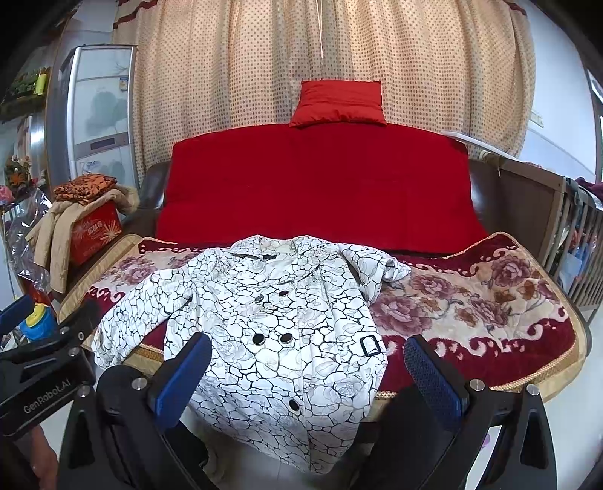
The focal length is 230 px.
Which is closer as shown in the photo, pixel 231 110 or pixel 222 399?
pixel 222 399

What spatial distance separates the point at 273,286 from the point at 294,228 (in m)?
0.305

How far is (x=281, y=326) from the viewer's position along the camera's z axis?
49.4 centimetres

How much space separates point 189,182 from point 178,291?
65.0 centimetres

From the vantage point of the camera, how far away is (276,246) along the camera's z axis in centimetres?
73.8

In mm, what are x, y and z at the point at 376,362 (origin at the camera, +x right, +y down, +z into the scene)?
(137, 198, 421)

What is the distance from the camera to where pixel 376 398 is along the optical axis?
397 mm

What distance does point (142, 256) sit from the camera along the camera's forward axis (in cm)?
76.8

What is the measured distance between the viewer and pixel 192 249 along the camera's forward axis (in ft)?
2.640

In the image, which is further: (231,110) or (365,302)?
(231,110)

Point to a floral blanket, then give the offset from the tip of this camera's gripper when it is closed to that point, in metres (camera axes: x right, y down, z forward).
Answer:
[471,302], offset (0.522, 0.086, 0.474)

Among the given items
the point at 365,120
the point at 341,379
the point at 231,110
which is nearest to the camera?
the point at 341,379

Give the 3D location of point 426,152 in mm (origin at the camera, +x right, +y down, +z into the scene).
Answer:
(483, -454, 786)

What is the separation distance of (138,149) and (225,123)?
64.9 cm

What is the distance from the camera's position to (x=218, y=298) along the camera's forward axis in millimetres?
558

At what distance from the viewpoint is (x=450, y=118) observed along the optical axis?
0.869 metres

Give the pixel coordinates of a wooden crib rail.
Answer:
(577,241)

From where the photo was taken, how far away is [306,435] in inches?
14.89

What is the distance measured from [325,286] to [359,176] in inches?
18.68
